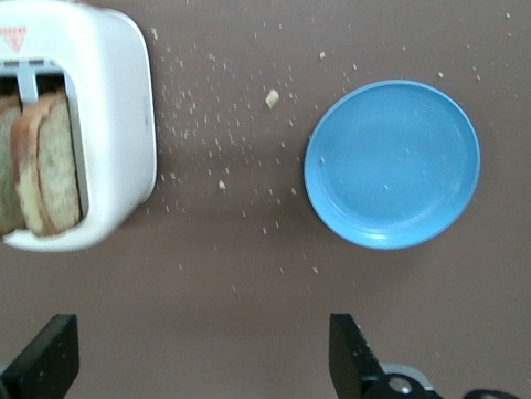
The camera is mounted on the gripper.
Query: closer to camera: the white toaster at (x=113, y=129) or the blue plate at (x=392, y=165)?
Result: white toaster
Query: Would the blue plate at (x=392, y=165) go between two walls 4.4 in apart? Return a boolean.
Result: false
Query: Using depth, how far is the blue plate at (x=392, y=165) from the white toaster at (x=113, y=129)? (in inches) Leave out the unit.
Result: 12.7
